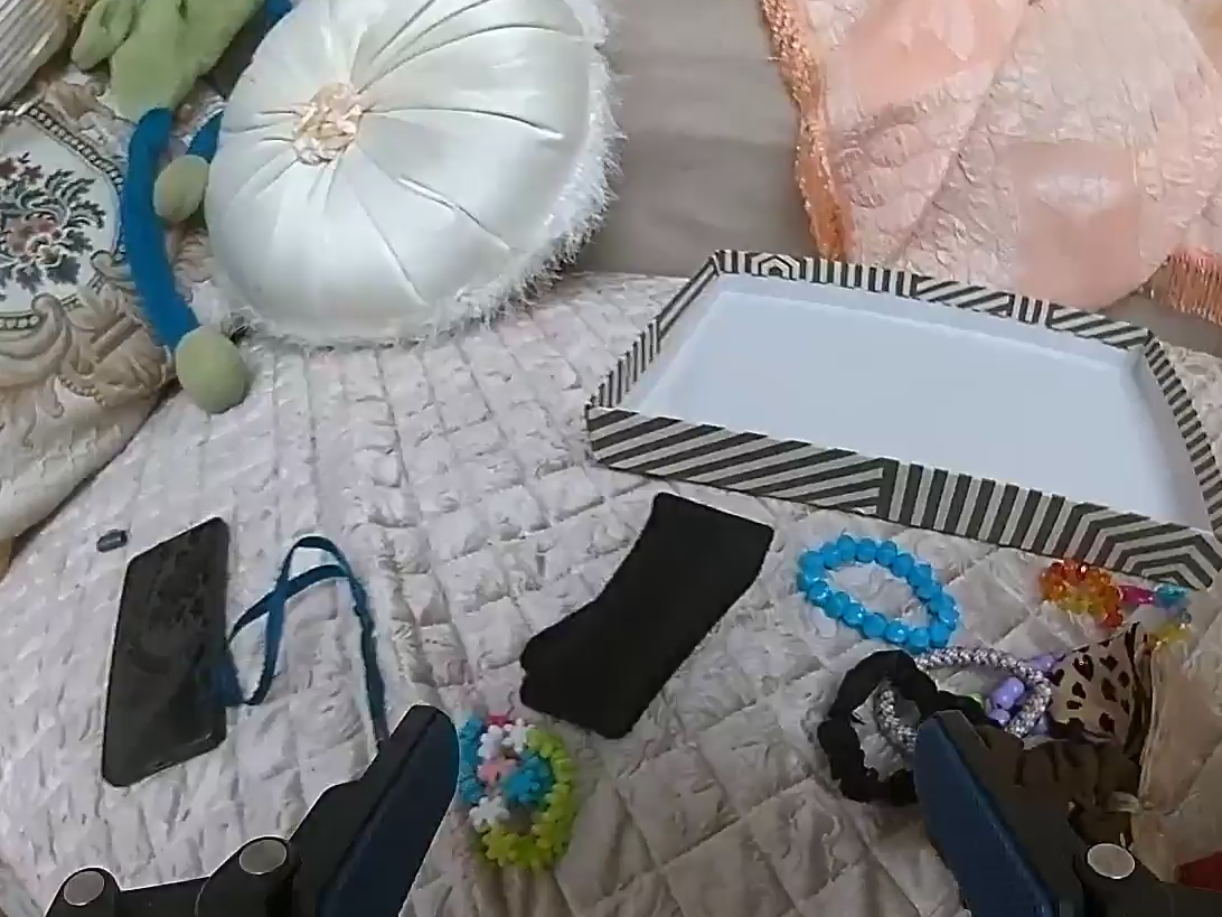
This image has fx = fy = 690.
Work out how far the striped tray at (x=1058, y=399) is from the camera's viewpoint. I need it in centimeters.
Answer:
38.9 cm
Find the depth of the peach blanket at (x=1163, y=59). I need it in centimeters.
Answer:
34.3 cm
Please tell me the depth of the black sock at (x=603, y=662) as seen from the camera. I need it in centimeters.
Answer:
23.9 cm
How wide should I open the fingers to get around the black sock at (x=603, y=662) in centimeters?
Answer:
4.0 cm
